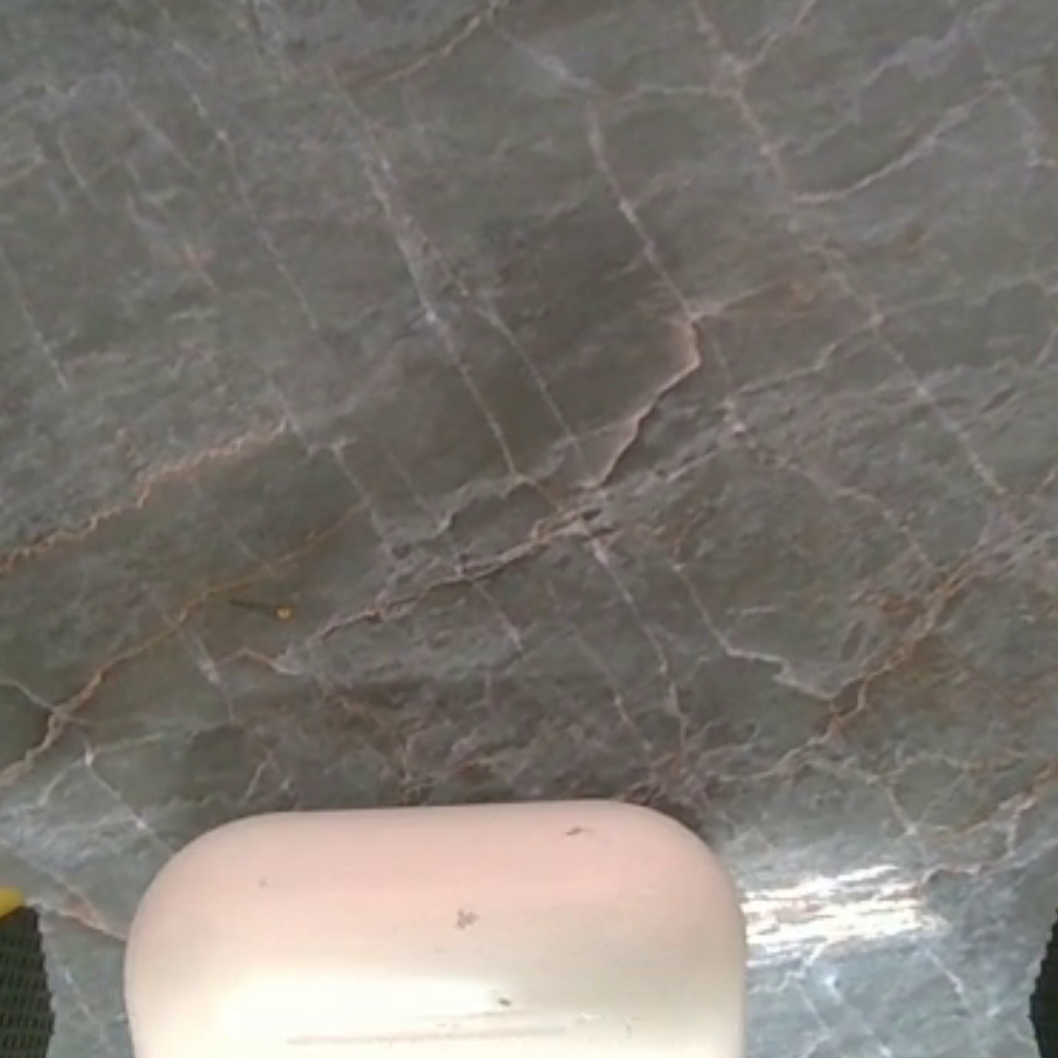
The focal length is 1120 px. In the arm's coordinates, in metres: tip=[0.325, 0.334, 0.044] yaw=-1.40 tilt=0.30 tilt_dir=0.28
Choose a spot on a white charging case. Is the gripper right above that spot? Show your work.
White charging case: at (436, 1005)
Spot straight below the gripper: (545, 894)
Error right in the picture ≈ -0.010 m
Error up in the picture ≈ -0.008 m
Picture right, in the arm's axes = (cos(yaw), sin(yaw)) = (cos(-1.40), sin(-1.40)) = (0.170, -0.985)
Picture up, in the arm's axes = (-sin(yaw), cos(yaw)) = (0.985, 0.170)
Move = error right * picture right + error up * picture up = -0.010 * (0.170, -0.985) + (-0.008) * (0.985, 0.170) = (-0.010, 0.008) m
Goal = tip + move = (0.325, 0.334) + (-0.010, 0.008) = (0.315, 0.342) m
Length of the move = sqrt((-0.010)^2 + 0.008^2) = 0.013 m
Lined up (within 0.02 m)? 0.013 < 0.02, so yes
